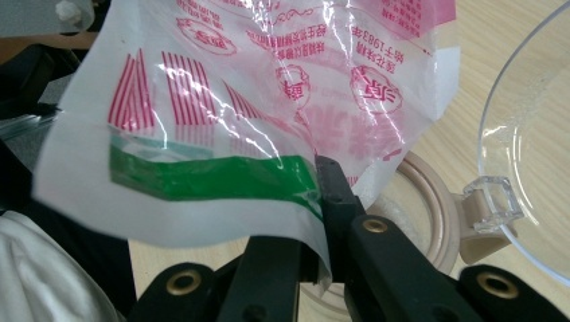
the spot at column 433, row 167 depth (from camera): 231 millimeters
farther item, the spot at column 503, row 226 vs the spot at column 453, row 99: The spot at column 453, row 99
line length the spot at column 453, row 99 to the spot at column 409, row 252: 248 millimeters
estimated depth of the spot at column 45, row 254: 282 millimeters
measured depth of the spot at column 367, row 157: 120 millimeters
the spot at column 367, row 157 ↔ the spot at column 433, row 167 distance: 139 millimeters
